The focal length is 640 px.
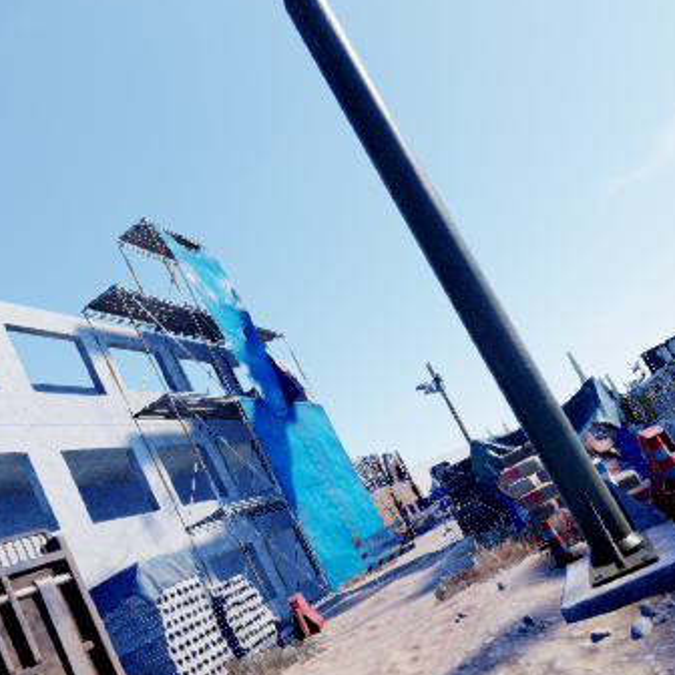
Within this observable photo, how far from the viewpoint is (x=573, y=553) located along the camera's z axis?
6.61m

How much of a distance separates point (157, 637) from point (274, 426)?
1477 cm

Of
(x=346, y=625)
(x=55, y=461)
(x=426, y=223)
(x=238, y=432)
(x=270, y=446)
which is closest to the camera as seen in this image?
(x=426, y=223)

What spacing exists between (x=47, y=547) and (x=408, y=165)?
5425 mm

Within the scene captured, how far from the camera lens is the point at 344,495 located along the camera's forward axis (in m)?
27.0

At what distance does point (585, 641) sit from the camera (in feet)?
12.3

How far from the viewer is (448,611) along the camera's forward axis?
22.5 feet

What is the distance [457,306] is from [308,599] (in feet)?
67.0

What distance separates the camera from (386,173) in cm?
580

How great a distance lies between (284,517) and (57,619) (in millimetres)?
19563

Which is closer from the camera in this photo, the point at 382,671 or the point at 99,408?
the point at 382,671

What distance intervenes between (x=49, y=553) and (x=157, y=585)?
14.1 feet

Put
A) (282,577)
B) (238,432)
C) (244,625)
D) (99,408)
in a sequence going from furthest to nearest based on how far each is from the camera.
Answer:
(238,432) > (282,577) > (99,408) > (244,625)

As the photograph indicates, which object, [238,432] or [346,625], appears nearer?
[346,625]

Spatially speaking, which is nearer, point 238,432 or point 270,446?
point 270,446

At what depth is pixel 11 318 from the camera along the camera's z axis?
60.8 feet

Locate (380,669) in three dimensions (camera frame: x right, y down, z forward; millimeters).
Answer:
(440, 3402, 6066)

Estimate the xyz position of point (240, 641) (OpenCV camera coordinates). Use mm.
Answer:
(-1919, 5962, 11695)

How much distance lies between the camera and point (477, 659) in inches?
171

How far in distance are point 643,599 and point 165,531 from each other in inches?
658

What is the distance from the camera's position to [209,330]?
27761 millimetres

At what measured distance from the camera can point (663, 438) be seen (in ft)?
19.0

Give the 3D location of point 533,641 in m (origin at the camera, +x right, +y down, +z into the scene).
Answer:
(1.37, 2.13, 4.19)
